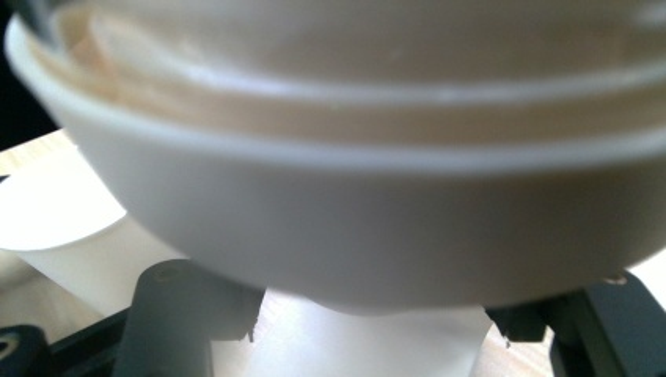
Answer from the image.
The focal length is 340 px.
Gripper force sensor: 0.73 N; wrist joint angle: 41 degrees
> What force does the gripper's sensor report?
0.73 N
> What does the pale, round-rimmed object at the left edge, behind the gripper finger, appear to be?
A white cup
> is the spot at (x=369, y=336) further away than 8 centimetres from cam
Yep
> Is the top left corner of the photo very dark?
Yes, it is
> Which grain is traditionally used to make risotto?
Rice
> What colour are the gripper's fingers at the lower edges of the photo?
Dark grey or black
